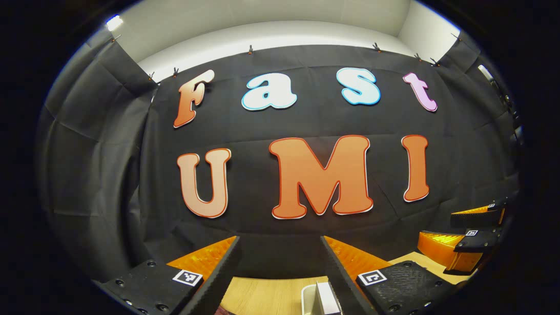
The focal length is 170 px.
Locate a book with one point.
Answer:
(325, 311)

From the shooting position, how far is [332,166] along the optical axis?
1.865 feet

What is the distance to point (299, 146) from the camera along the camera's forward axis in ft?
1.971

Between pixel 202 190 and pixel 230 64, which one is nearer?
pixel 202 190

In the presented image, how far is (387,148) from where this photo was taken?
551 mm

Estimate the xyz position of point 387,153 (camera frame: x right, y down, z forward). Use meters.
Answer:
(0.419, -0.021, 0.546)

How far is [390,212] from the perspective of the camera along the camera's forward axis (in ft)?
1.638

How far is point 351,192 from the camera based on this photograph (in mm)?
542

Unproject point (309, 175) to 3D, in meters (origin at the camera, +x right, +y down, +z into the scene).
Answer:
(0.106, 0.072, 0.574)

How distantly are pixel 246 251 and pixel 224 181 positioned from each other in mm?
349

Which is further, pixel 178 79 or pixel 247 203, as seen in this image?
pixel 178 79

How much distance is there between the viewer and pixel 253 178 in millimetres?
606

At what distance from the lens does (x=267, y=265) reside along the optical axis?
55.7cm

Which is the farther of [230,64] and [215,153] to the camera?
[230,64]

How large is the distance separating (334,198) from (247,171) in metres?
0.342

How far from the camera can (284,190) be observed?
0.576m

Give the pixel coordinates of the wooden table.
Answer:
(263, 298)

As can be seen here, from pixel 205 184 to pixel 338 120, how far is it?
627 mm

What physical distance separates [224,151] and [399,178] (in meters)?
0.720
